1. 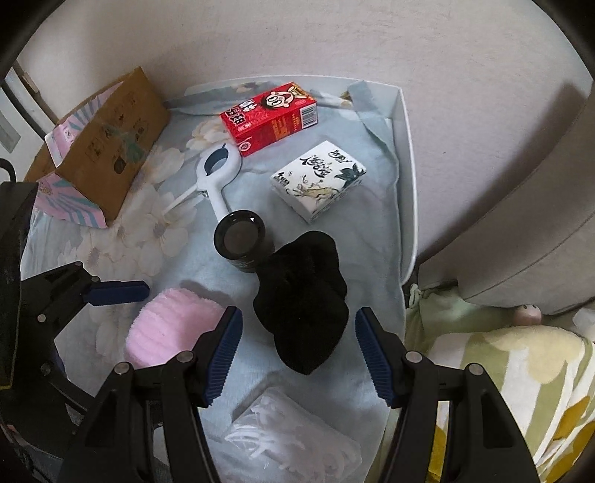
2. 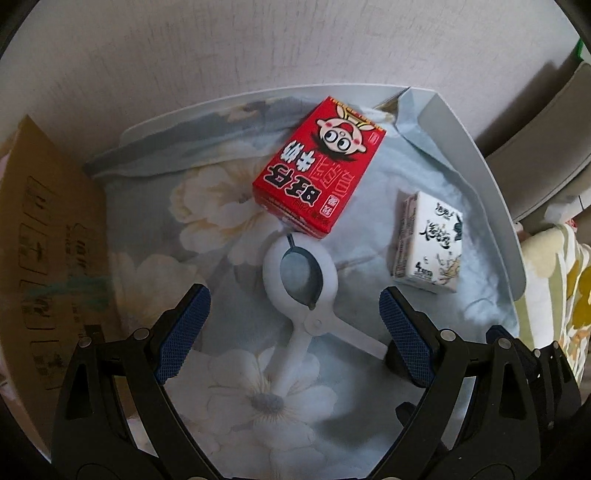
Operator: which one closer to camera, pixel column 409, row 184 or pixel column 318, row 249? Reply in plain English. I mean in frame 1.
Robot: Of pixel column 409, row 184 and pixel column 318, row 249, the one in front from the camera's view is pixel column 318, row 249.
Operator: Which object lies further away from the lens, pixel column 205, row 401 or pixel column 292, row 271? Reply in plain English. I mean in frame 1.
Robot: Out of pixel column 205, row 401 and pixel column 292, row 271, the one further from the camera is pixel column 292, row 271.
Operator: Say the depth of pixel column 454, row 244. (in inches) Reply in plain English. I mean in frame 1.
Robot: Pixel column 454, row 244 has a depth from the camera of 14.1 inches.
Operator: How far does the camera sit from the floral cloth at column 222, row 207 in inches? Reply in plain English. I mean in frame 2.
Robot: The picture puts the floral cloth at column 222, row 207 at a depth of 5.9 inches.
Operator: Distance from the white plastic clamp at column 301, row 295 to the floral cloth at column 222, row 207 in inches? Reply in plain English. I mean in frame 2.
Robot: The real-world distance between the floral cloth at column 222, row 207 and the white plastic clamp at column 301, row 295 is approximately 3.2 inches.
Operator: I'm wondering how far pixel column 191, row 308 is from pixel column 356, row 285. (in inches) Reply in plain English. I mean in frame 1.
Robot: The direct distance between pixel column 356, row 285 and pixel column 191, row 308 works out to 4.1 inches.
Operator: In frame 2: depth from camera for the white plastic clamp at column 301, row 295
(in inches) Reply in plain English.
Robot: The white plastic clamp at column 301, row 295 sits 5.4 inches from the camera.
